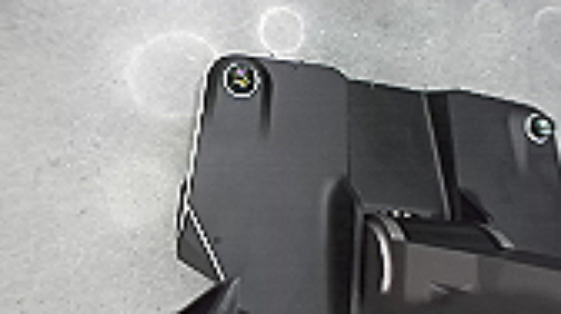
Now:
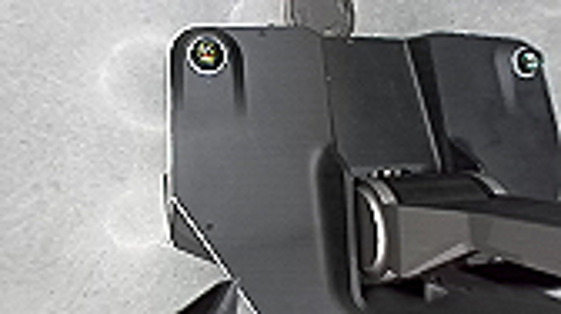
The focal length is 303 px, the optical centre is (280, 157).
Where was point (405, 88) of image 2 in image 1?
[421, 137]
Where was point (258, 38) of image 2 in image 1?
[289, 72]
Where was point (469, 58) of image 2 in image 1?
[484, 117]
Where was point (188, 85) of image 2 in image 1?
[219, 104]
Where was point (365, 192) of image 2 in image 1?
[375, 226]
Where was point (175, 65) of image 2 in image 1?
[211, 85]
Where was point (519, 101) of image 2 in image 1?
[530, 164]
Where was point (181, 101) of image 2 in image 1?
[211, 118]
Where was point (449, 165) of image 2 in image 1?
[458, 215]
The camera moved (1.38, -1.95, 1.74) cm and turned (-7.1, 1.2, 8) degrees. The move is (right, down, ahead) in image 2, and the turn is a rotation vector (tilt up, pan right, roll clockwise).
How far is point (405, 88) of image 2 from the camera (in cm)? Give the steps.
Match in image 1: (421, 137)
Lens distortion: small
Without the rotation = (421, 137) rotated by (7.1, -1.2, -8) degrees = (409, 80)
Disparity in y = 80 - 88 = -8 px, too small to triangulate
Estimated depth ~ 52.9 cm
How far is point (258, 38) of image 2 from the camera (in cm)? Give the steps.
Match in image 1: (289, 72)
Lens distortion: small
Without the rotation = (289, 72) rotated by (7.1, -1.2, -8) degrees = (268, 30)
Disparity in x = 268 - 258 = 10 px
Pixels from centre = 268 - 280 = -12 px
Depth = (focal length * move right - pixels from centre * move ahead) / disparity = (303 * 1.38 - (-12) * 1.74) / 10 = (418.14 - (-20.88)) / 10 = 439.02 / 10 = 43.9 cm
